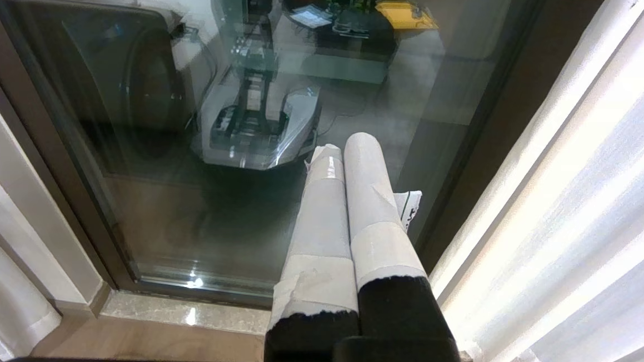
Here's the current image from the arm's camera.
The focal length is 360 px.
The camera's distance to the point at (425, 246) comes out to 0.924 m.
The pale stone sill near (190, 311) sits 1.197 m from the camera.
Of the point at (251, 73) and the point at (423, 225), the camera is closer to the point at (251, 73).
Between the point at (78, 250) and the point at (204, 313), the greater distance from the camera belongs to the point at (204, 313).
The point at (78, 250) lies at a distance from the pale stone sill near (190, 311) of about 0.405 m.
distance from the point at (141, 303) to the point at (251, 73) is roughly 0.985 m
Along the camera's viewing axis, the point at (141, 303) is 1.210 m out.
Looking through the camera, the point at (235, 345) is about 1.127 m away.
